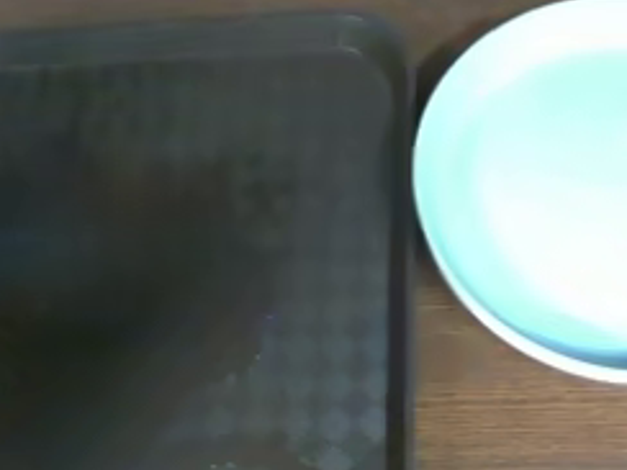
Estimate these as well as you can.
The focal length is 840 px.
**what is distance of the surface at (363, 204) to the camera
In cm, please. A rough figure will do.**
41 centimeters

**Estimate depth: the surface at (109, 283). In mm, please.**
416 millimeters

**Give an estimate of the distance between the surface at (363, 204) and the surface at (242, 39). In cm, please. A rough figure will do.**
12 centimeters

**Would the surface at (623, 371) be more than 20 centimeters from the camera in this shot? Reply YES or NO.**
YES

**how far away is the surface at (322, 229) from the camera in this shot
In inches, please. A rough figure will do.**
16 inches

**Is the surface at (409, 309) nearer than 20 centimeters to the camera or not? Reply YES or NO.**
NO

